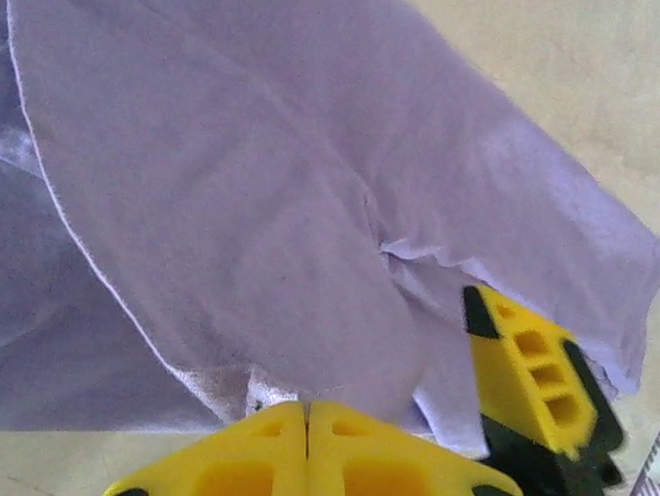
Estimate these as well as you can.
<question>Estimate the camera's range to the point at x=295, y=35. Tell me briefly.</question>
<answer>Roughly 0.236 metres.</answer>
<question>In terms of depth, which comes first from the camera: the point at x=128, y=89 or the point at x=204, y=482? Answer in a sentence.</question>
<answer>Pretty sure it's the point at x=204, y=482.</answer>
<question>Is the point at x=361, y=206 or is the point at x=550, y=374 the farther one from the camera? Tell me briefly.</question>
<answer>Looks like the point at x=361, y=206.</answer>
